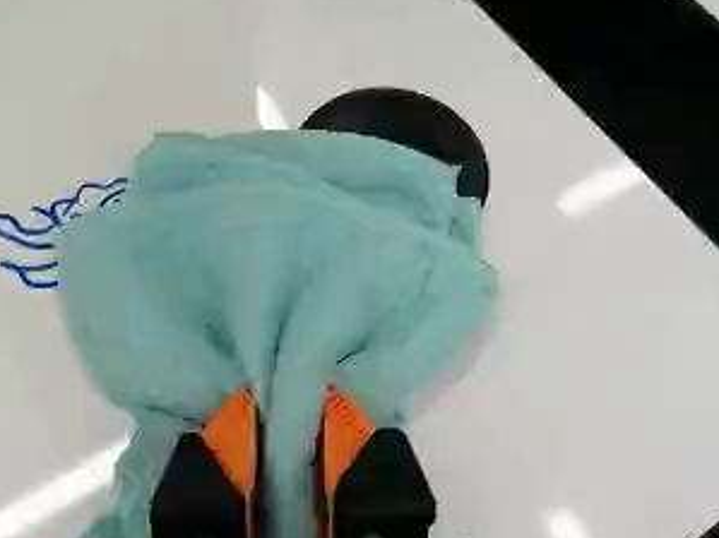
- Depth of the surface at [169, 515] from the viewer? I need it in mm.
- 115 millimetres
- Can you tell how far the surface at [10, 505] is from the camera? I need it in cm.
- 18.9 centimetres
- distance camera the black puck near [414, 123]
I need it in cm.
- 27.9 centimetres
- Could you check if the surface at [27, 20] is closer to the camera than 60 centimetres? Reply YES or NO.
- YES
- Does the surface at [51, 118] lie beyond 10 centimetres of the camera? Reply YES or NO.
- YES
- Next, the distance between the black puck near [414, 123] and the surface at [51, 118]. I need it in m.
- 0.171 metres
